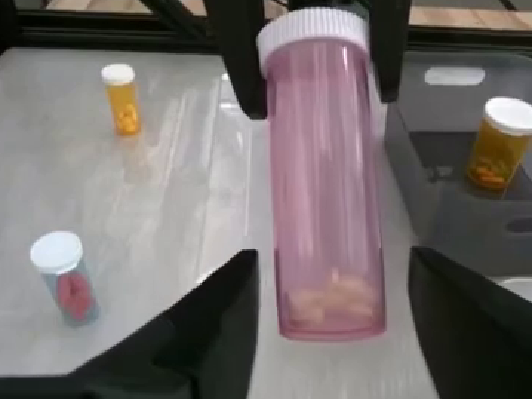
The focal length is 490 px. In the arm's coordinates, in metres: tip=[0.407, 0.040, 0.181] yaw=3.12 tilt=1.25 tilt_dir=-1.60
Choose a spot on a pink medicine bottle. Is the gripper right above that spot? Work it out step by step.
Pink medicine bottle: at (311, 43)
Where the gripper would land: (345, 274)
Error right in the picture ≈ -0.009 m
Error up in the picture ≈ 0.016 m
Picture right, in the arm's axes = (cos(yaw), sin(yaw)) = (cos(3.12), sin(3.12)) = (-1.000, 0.022)
Picture up, in the arm's axes = (-sin(yaw), cos(yaw)) = (-0.022, -1.000)
Move = error right × picture right + error up × picture up = -0.009 × (-1.000, 0.022) + 0.016 × (-0.022, -1.000) = (0.009, -0.016) m
Goal = tip + move = (0.407, 0.040) + (0.009, -0.016) = (0.416, 0.024) m
Distance to move = √(0.009² + (-0.016)²) = 0.018 m
Lined up (within 0.02 m)? 0.018 < 0.02, so yes
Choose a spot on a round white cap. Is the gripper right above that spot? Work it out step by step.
Round white cap: at (55, 248)
Where the gripper would land: (345, 274)
Error right in the picture ≈ -0.139 m
Error up in the picture ≈ 0.113 m
Picture right, in the arm's axes = (cos(yaw), sin(yaw)) = (cos(3.12), sin(3.12)) = (-1.000, 0.022)
Picture up, in the arm's axes = (-sin(yaw), cos(yaw)) = (-0.022, -1.000)
Move = error right × picture right + error up × picture up = -0.139 × (-1.000, 0.022) + 0.113 × (-0.022, -1.000) = (0.137, -0.116) m
Goal = tip + move = (0.407, 0.040) + (0.137, -0.116) = (0.544, -0.076) m
Distance to move = √(0.137² + (-0.116)²) = 0.180 m
Lined up (within 0.02 m)? 0.180 ≥ 0.02, so no
